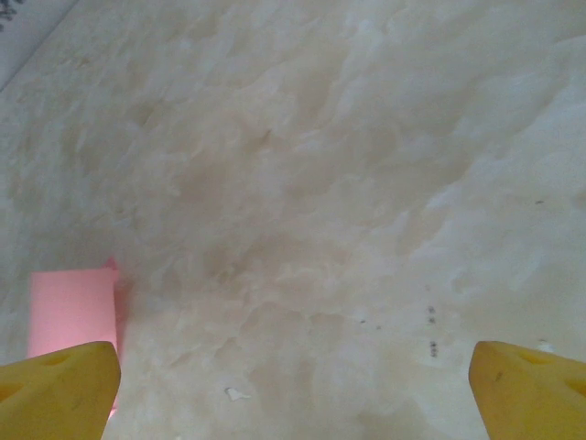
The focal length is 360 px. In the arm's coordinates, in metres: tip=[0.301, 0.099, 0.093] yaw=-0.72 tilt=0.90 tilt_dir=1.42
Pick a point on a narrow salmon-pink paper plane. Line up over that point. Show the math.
Narrow salmon-pink paper plane: at (71, 302)
Where the gripper would land: (399, 344)
Offset right in the picture ≈ -0.219 m
Offset up in the picture ≈ 0.024 m
Picture right, in the arm's axes = (cos(yaw), sin(yaw)) = (cos(-0.72), sin(-0.72)) = (0.752, -0.659)
Picture up, in the arm's axes = (-sin(yaw), cos(yaw)) = (0.659, 0.752)
Move = offset right × picture right + offset up × picture up = -0.219 × (0.752, -0.659) + 0.024 × (0.659, 0.752) = (-0.149, 0.162) m
Goal = tip + move = (0.301, 0.099) + (-0.149, 0.162) = (0.152, 0.261) m
Distance to move = √((-0.149)² + 0.162²) = 0.220 m
Lined up to begin with (within 0.02 m)? 0.220 ≥ 0.02, so no
